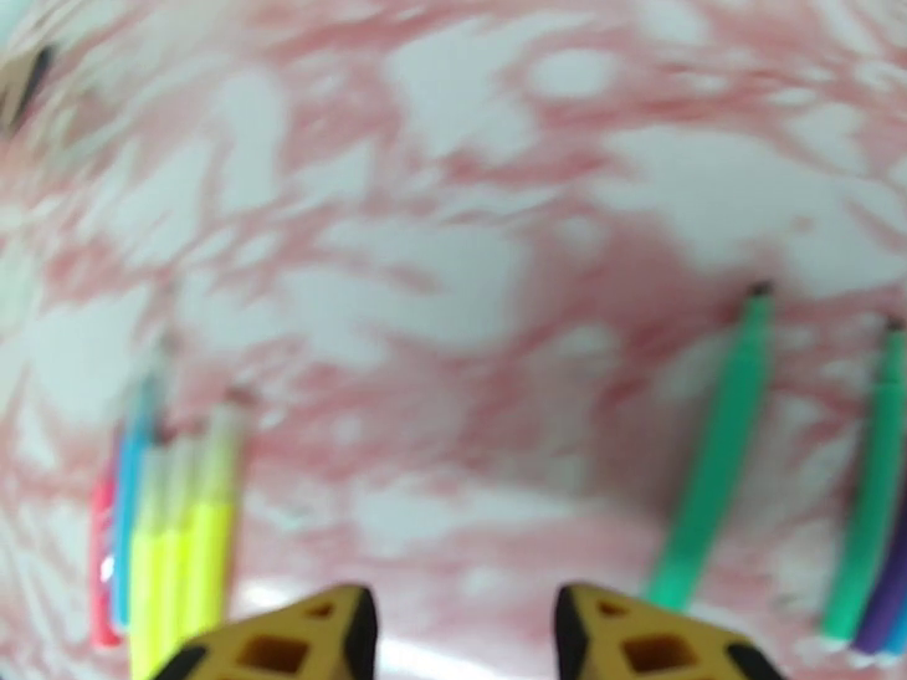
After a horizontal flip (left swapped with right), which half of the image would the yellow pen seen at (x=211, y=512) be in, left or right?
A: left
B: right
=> B
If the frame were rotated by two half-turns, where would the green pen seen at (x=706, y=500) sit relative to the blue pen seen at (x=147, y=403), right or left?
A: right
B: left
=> A
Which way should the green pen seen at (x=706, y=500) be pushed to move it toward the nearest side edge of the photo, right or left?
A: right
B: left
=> A
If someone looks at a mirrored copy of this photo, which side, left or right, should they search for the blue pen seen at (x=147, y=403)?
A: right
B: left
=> A
